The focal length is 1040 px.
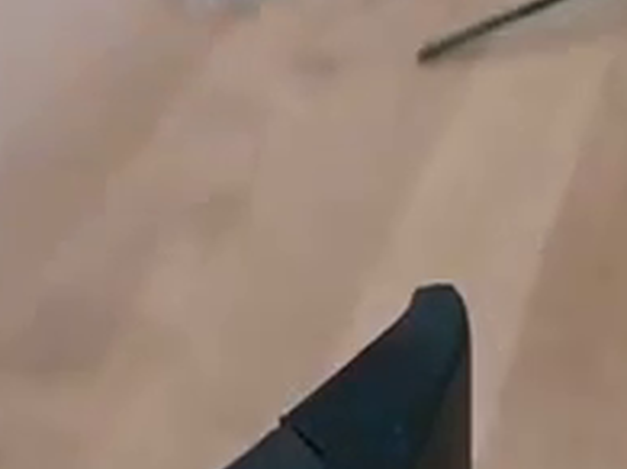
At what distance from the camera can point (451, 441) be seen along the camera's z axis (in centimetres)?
8.7

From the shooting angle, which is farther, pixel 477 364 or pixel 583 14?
pixel 583 14

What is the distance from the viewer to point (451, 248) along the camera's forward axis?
31.3cm

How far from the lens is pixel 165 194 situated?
343mm

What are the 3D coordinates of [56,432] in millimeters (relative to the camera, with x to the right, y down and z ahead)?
(-64, 50, 284)

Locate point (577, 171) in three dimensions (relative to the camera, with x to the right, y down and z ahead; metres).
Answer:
(0.086, -0.020, 0.332)

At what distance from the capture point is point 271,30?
1.312 ft

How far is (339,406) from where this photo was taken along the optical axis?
0.08 m

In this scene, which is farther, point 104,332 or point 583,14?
point 583,14

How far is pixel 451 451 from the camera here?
8.7 centimetres

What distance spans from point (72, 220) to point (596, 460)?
6.96 inches

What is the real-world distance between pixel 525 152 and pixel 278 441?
27.8cm

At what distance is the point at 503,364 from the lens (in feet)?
0.93

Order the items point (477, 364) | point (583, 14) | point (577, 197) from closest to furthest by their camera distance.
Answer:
point (477, 364) → point (577, 197) → point (583, 14)

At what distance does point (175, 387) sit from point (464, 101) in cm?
14.4

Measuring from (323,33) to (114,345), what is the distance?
0.15 meters

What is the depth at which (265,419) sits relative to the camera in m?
0.28

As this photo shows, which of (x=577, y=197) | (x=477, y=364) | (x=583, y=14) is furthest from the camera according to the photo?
(x=583, y=14)

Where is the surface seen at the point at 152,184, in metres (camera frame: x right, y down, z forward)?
(-0.050, -0.016, 0.346)

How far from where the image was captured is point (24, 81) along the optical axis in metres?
0.39

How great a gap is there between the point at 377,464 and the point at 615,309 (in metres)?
0.23

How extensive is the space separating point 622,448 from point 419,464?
0.670 ft

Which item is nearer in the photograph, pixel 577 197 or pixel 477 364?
pixel 477 364
